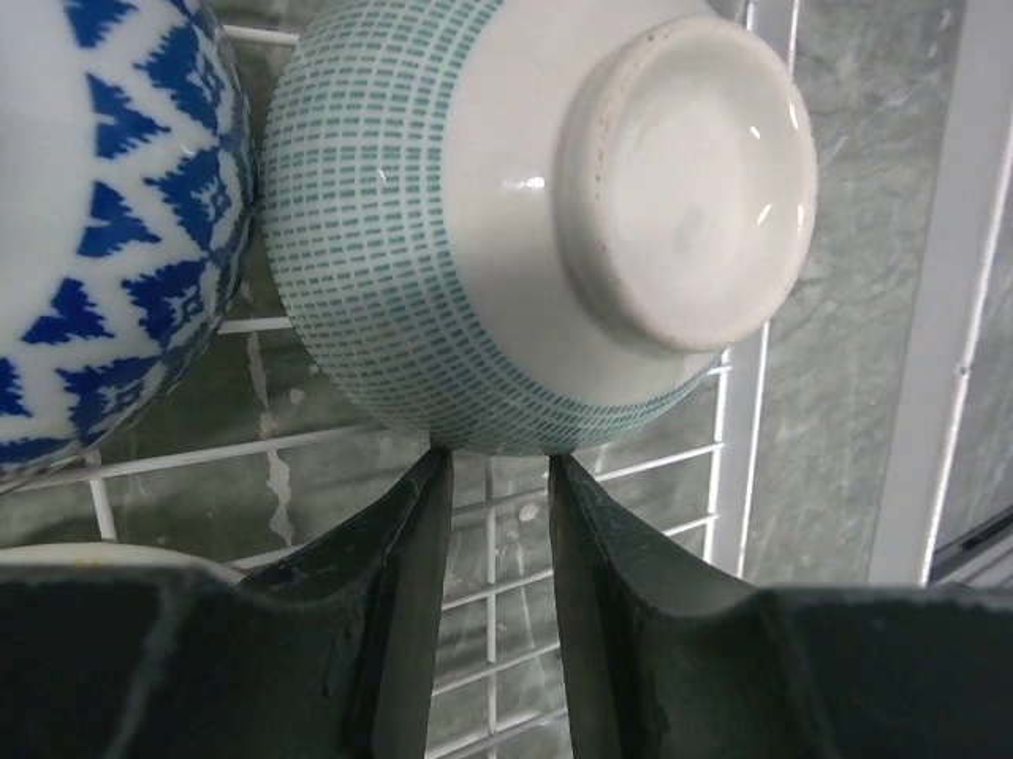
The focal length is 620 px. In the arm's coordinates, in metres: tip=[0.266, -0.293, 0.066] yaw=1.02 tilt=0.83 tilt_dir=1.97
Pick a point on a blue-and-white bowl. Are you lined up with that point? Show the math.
Blue-and-white bowl: pixel (128, 169)
Spot straight below the gripper: (419, 411)
Error right in the image: about -0.072 m
Error up in the image: about 0.060 m
Image right, in the arm's axes = (cos(yaw), sin(yaw)) = (cos(1.02), sin(1.02)) = (0.523, 0.852)
Image up, in the arm's axes = (-sin(yaw), cos(yaw)) = (-0.852, 0.523)
Move = error right * image right + error up * image up = -0.072 * (0.523, 0.852) + 0.060 * (-0.852, 0.523) = (-0.089, -0.030) m
Goal = tip + move = (0.266, -0.293) + (-0.089, -0.030) = (0.177, -0.323) m
Distance to move = sqrt((-0.089)^2 + (-0.030)^2) = 0.094 m
Lined up (within 0.02 m)? 0.094 >= 0.02, so no
